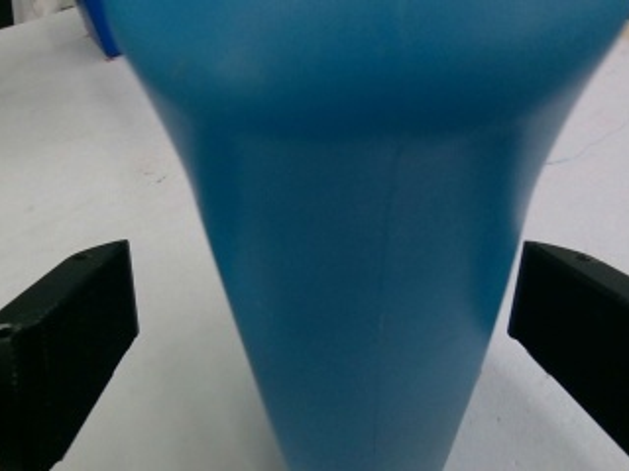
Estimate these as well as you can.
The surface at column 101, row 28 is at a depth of 40.2 centimeters.
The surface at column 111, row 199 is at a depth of 26.7 centimeters.
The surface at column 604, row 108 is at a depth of 30.0 centimeters.
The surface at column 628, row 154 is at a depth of 26.6 centimeters.
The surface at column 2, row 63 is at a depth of 44.2 centimeters.
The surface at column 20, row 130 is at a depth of 33.7 centimeters.
